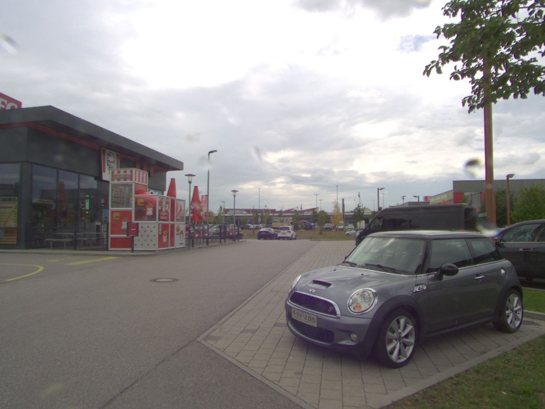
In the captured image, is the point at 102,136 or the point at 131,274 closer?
the point at 131,274

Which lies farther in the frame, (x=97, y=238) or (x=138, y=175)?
(x=97, y=238)

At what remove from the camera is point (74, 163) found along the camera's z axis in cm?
2051

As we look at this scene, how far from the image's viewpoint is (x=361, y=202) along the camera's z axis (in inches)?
1965

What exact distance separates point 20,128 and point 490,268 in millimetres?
20435

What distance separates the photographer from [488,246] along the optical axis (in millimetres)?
5244

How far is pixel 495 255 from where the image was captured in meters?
5.24

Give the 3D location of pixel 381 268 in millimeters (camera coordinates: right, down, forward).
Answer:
(1368, 767, 4453)

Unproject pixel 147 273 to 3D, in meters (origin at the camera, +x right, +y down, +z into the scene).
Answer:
(-3.67, 1.95, 10.51)

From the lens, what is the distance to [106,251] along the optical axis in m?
16.4

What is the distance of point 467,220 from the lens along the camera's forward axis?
17.1 m

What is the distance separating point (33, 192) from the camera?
17.9 m

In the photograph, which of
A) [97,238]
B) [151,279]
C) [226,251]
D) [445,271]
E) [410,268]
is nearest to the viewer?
[445,271]

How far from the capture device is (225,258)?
15630mm

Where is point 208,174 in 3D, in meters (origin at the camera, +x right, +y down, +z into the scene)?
(-4.12, -1.90, 23.36)

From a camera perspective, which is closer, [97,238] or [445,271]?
[445,271]

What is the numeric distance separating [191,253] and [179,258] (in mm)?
2632

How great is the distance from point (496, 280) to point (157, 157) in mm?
25438

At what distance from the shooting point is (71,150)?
20.2m

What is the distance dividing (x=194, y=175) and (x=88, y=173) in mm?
6573

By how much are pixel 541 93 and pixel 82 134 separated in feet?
70.9

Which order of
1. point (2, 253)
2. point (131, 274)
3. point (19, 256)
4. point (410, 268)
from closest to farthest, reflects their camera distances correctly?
point (410, 268)
point (131, 274)
point (19, 256)
point (2, 253)

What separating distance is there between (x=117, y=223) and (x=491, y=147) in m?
15.2
